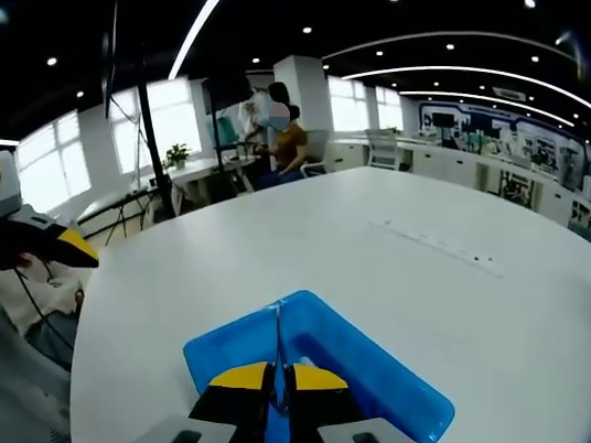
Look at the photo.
Query: Of the point at (317, 163) and the blue container seen at (386, 393), which sits deeper in the scene?
Result: the point at (317, 163)
Query: Who's closer to the camera, the point at (469, 247) or the point at (305, 87)?
Result: the point at (469, 247)
Query: Give the depth of the point at (382, 95) relative to the camera. Give it in feet.
Result: 17.8 ft
Query: nearer the camera? the point at (108, 130) or the point at (462, 240)
Result: the point at (462, 240)
Query: Please tell me the depth of the point at (108, 174) as seen from the camera. Give it in feet.
Result: 10.2 ft
Query: How far is the point at (382, 95) to the blue container seen at (386, 393), in feet?
Result: 22.4 ft
